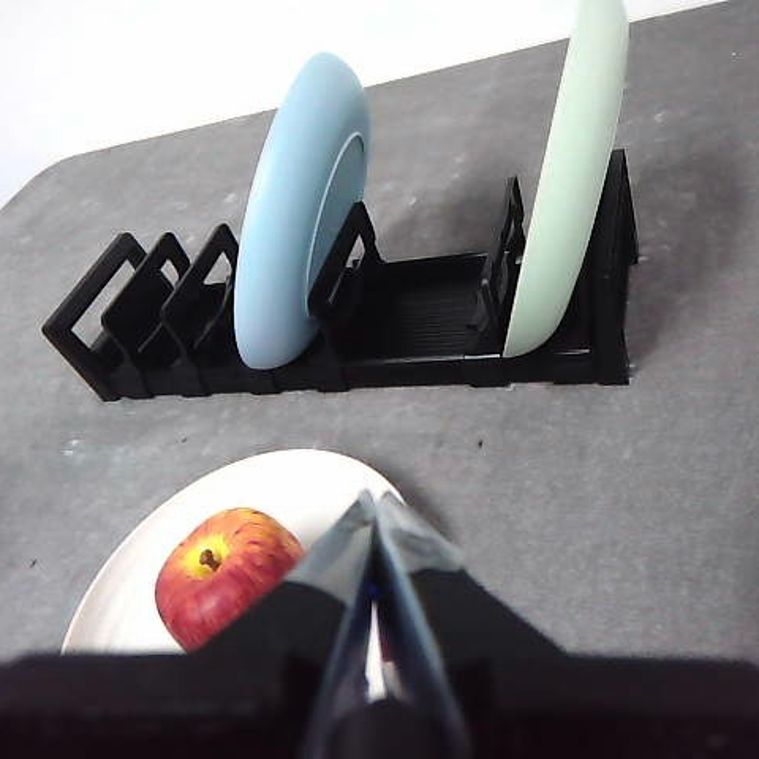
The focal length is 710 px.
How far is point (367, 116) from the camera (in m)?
0.45
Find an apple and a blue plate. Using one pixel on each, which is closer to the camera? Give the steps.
Apple: pixel (234, 557), depth ≈ 31.8 cm
Blue plate: pixel (309, 182), depth ≈ 37.0 cm
Compare the depths: 31.8 < 37.0
Answer: apple
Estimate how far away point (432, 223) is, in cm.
58.3
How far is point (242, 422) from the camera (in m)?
0.49
